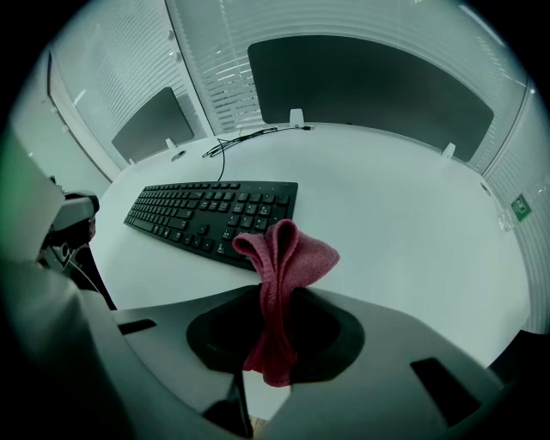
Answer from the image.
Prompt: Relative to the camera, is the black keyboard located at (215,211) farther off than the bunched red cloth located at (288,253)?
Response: Yes

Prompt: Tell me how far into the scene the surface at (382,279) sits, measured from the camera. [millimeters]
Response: Somewhere near 113 mm.

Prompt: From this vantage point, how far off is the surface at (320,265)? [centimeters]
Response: It's about 9.5 cm away.

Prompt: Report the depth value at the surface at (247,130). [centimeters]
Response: It's roughly 39.7 cm from the lens.

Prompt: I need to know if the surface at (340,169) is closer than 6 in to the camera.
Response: No

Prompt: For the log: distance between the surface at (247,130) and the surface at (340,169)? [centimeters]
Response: That's roughly 36.7 cm.

